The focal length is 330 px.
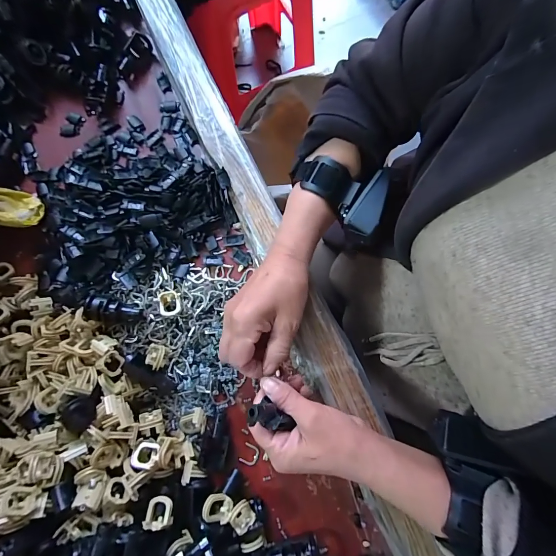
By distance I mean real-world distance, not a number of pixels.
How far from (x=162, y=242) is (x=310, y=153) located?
176 millimetres

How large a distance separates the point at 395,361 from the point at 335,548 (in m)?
0.187

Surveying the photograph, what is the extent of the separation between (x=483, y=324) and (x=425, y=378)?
0.507 ft

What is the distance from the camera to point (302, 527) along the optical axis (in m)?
0.323

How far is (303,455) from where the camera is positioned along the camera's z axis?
251 mm

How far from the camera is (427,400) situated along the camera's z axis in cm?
32.7

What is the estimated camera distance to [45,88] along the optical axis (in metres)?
0.415

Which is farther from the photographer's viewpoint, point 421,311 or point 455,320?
point 421,311

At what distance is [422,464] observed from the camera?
10.01 inches

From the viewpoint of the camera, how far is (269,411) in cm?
25.9

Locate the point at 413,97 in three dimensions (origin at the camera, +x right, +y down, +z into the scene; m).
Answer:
(0.103, -0.136, 0.250)

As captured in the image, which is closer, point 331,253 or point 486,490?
point 486,490

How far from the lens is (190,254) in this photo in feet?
1.217

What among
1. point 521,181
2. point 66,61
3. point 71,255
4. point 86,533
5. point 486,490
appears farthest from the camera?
point 66,61

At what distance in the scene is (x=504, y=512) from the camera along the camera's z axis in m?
0.224

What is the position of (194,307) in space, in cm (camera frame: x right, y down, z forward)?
(-8.9, 3.1, 35.1)

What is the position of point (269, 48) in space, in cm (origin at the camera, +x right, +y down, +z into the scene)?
(-3.4, -88.8, 127.6)

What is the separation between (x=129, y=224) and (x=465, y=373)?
32.8 cm

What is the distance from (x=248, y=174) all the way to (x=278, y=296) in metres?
0.175

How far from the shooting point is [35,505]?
11.00 inches

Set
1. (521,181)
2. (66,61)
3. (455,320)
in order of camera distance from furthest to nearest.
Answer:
(66,61) → (455,320) → (521,181)

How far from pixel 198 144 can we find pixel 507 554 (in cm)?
46.0

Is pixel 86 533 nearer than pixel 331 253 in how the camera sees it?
Yes
